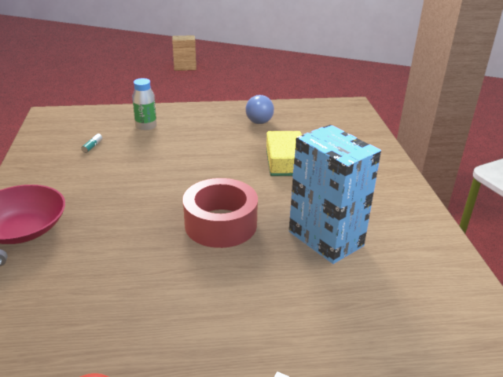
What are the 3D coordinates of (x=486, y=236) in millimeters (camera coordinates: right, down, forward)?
(978, 201, 2211)

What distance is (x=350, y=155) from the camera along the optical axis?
0.658 meters

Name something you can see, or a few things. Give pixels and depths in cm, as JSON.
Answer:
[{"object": "bowl", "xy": [28, 212], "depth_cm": 80.4}, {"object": "bottle", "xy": [144, 105], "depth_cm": 101.4}]

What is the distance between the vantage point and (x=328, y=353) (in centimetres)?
60.2

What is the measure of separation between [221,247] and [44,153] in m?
0.418

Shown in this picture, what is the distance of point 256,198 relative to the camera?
2.528 feet

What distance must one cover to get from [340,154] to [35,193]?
468 mm

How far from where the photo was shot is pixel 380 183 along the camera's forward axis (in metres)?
0.900

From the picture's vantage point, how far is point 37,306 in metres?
0.651

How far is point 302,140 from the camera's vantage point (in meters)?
0.689

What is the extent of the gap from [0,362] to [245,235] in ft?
1.121

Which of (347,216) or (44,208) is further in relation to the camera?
(44,208)

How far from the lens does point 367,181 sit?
26.99 inches

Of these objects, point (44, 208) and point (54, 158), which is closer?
point (44, 208)

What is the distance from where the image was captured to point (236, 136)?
1030 millimetres

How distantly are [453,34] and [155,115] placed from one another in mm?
1307

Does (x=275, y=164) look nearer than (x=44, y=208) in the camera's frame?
No

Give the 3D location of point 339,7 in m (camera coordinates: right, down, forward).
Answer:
(0.625, -1.291, 3.792)
